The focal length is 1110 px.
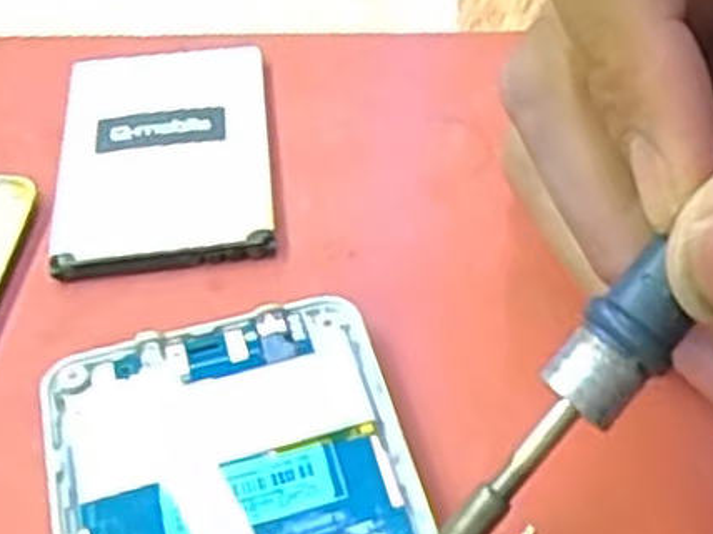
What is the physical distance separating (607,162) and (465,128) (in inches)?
3.01

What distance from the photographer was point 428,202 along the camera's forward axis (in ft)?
0.711

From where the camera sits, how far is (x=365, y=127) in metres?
0.231

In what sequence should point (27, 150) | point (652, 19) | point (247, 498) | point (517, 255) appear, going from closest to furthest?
1. point (652, 19)
2. point (247, 498)
3. point (517, 255)
4. point (27, 150)

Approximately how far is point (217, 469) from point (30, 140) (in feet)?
0.331

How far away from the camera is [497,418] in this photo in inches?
7.00

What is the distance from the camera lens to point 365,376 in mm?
181

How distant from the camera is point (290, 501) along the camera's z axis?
6.50 inches

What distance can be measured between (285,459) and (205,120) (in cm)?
8.5

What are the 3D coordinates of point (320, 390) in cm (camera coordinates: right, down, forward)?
(-0.5, 1.9, 17.8)

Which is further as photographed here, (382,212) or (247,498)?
(382,212)

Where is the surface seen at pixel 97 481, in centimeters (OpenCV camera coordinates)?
(-3.7, 3.1, 17.0)

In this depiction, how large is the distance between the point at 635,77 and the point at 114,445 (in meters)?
0.095

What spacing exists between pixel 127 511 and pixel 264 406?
0.082ft

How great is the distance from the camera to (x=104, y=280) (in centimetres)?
20.5

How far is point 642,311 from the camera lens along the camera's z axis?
0.470 ft

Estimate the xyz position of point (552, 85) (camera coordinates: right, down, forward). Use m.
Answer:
(0.028, -0.026, 0.156)

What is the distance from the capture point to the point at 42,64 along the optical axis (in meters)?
0.253

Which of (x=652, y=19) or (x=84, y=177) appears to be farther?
(x=84, y=177)

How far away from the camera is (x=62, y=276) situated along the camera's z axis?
0.671 feet

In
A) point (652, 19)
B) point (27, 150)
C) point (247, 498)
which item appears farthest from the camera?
point (27, 150)

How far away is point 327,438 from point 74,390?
41 mm
